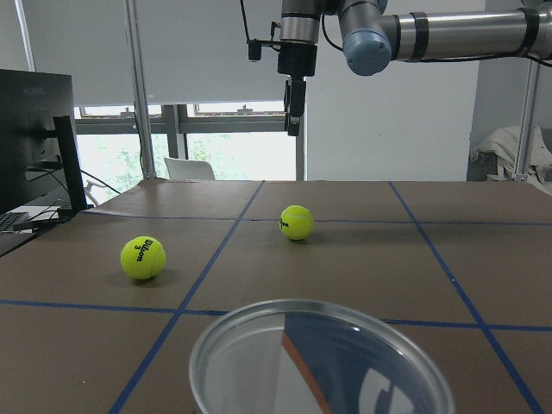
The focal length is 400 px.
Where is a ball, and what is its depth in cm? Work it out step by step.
Position in the image: (142, 254)
Endpoints: (120, 257), (165, 257)
Size in the image = 165 - 120 = 45 px
True size ≈ 6.8 cm
Depth = focal length * true size / size in the image = 400 * 6.8 / 45 = 60.4 cm
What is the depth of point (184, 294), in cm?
59.9
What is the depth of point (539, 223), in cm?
86.4
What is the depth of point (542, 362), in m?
0.44
